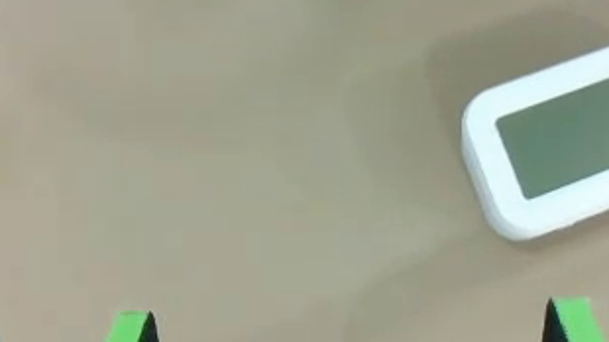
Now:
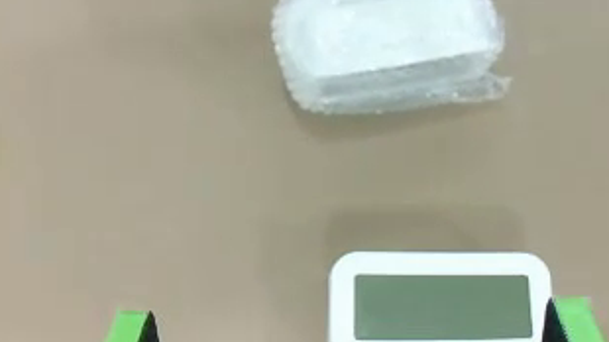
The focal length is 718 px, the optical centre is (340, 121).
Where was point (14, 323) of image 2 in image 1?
[100, 337]
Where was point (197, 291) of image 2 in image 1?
[302, 210]
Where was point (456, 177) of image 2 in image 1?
out of view
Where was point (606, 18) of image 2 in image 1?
out of view
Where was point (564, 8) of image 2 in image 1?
out of view
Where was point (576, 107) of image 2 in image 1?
out of view
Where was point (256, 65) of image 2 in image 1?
out of view
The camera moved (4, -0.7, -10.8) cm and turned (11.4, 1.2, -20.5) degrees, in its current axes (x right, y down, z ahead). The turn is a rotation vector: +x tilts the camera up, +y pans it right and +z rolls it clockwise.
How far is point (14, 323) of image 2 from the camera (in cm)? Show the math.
Same point in image 1: (100, 337)
Lens distortion: too large to triangulate
Depth by eye ≈ 44.3 cm
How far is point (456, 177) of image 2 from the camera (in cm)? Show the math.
Same point in image 1: out of view, so can't triangulate
Depth by eye ≈ 50.8 cm
